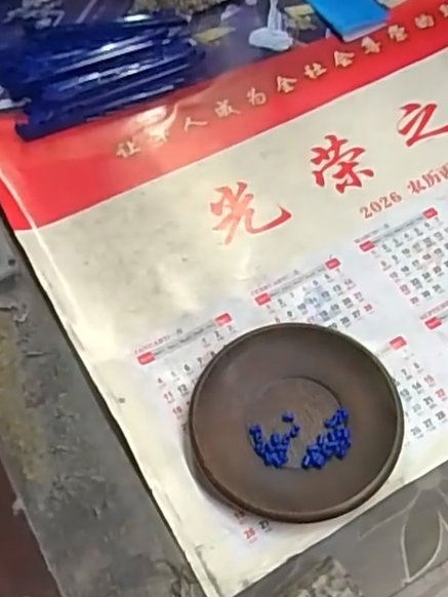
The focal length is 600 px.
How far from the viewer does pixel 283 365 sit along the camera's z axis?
0.349 metres

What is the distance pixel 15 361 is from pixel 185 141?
0.685ft

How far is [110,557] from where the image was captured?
30.4cm

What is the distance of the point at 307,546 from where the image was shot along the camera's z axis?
29.4 centimetres

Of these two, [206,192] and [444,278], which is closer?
[444,278]

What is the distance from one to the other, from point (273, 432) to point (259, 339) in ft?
0.188

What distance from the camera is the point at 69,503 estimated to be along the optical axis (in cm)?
32.2

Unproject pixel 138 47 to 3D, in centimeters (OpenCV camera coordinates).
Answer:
(-6.6, -19.7, 52.0)

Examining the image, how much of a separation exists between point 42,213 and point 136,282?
9.1 cm

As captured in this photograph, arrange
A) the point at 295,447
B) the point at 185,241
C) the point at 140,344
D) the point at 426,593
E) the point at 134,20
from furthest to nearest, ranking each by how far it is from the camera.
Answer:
the point at 134,20 > the point at 185,241 > the point at 140,344 > the point at 295,447 > the point at 426,593

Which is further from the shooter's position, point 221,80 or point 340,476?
point 221,80

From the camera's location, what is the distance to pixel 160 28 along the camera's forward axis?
0.540 m

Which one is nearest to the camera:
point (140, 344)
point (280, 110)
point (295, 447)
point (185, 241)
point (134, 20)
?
point (295, 447)

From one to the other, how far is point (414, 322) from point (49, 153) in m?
0.295

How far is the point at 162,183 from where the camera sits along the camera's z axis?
45.3 centimetres

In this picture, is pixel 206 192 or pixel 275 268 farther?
pixel 206 192

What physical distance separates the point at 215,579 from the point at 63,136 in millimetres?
345

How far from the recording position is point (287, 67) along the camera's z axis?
512mm

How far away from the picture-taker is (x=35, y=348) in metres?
0.383

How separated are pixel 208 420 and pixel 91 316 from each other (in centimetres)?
10.9

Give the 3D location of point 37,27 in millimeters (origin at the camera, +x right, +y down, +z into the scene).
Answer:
(-157, -227, 567)

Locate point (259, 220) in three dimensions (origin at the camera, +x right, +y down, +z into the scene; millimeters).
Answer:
(26, -52, 426)

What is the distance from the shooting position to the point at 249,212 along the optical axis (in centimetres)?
43.0
